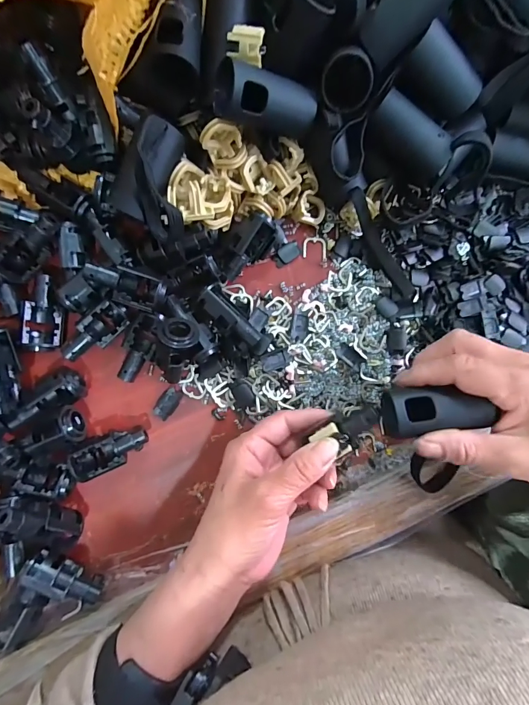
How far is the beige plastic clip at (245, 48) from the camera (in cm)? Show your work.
Endpoints: (251, 25), (251, 65)
Actual span ~ 2.4 cm
Span in pixels = 65 - 25 = 40 px
Focal length ~ 360 px
Distance from the camera = focal length * actual span / span in pixels = 360 * 2.4 / 40 = 21.6 cm
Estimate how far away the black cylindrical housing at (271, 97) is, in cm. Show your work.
Endpoints: (215, 83), (314, 119)
Actual span ~ 6.6 cm
Span in pixels = sqrt((314 - 215)**2 + (119 - 83)**2) = 105 px
Distance from the camera = focal length * actual span / span in pixels = 360 * 6.6 / 105 = 22.6 cm
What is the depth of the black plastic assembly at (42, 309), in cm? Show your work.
Endpoints: (43, 273), (41, 351)
Actual span ~ 5.5 cm
Span in pixels = sqrt((43 - 41)**2 + (351 - 273)**2) = 78 px
Distance from the camera = focal length * actual span / span in pixels = 360 * 5.5 / 78 = 25.4 cm
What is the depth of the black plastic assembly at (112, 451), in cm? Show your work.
Endpoints: (68, 469), (147, 434)
Actual span ~ 6.3 cm
Span in pixels = sqrt((147 - 68)**2 + (469 - 434)**2) = 86 px
Distance from the camera = focal length * actual span / span in pixels = 360 * 6.3 / 86 = 26.4 cm
